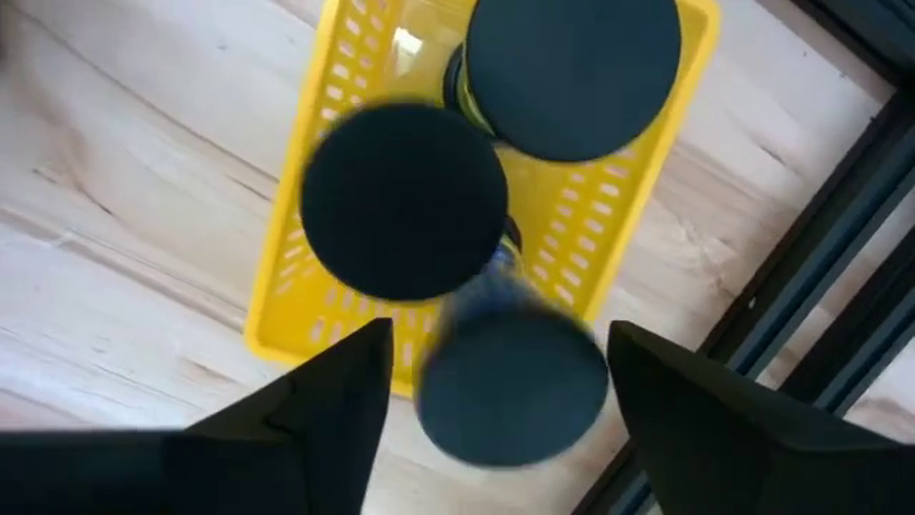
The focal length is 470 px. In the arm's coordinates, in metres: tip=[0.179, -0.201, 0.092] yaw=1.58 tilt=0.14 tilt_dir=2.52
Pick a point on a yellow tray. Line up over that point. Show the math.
Yellow tray: pixel (386, 40)
Going straight down, the gripper lands at: (503, 339)
Gap right in the picture ~ -0.030 m
Gap up in the picture ~ 0.084 m
Picture right, in the arm's axes = (cos(yaw), sin(yaw)) = (cos(1.58), sin(1.58)) = (-0.009, 1.000)
Picture up, in the arm's axes = (-sin(yaw), cos(yaw)) = (-1.000, -0.009)
Move = gap right * picture right + gap up * picture up = -0.030 * (-0.009, 1.000) + 0.084 * (-1.000, -0.009) = (-0.084, -0.031) m
New position = tip + move = (0.179, -0.201) + (-0.084, -0.031) = (0.095, -0.232) m
Distance to move = sqrt((-0.084)**2 + (-0.031)**2) = 0.090 m
Lined up already (within 0.02 m)? 0.090 >= 0.02, so no
